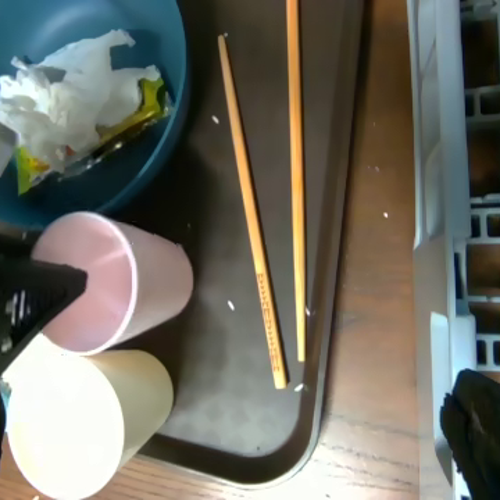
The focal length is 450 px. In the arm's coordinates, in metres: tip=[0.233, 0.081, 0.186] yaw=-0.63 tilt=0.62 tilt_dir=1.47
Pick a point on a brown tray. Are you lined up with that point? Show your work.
Brown tray: at (240, 431)
Spot straight below the gripper: (327, 335)
Error right in the picture ≈ -0.056 m
Error up in the picture ≈ -0.063 m
Picture right, in the arm's axes = (cos(yaw), sin(yaw)) = (cos(-0.63), sin(-0.63)) = (0.808, -0.589)
Picture up, in the arm's axes = (-sin(yaw), cos(yaw)) = (0.589, 0.808)
Move = error right · picture right + error up · picture up = -0.056 · (0.808, -0.589) + (-0.063) · (0.589, 0.808) = (-0.082, -0.018) m
Target = tip + move = (0.233, 0.081) + (-0.082, -0.018) = (0.151, 0.063) m
Length of the move = √((-0.082)² + (-0.018)²) = 0.084 m
Lined up (within 0.02 m)? 0.084 ≥ 0.02, so no
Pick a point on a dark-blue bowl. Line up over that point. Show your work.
Dark-blue bowl: at (18, 28)
Spot straight below the gripper: (327, 335)
Error right in the picture ≈ -0.222 m
Error up in the picture ≈ 0.227 m
Picture right, in the arm's axes = (cos(yaw), sin(yaw)) = (cos(-0.63), sin(-0.63)) = (0.808, -0.589)
Picture up, in the arm's axes = (-sin(yaw), cos(yaw)) = (0.589, 0.808)
Move = error right · picture right + error up · picture up = -0.222 · (0.808, -0.589) + 0.227 · (0.589, 0.808) = (-0.046, 0.314) m
Target = tip + move = (0.233, 0.081) + (-0.046, 0.314) = (0.187, 0.395) m
Length of the move = √((-0.046)² + 0.314²) = 0.317 m
Already lined up (within 0.02 m)? 0.317 ≥ 0.02, so no
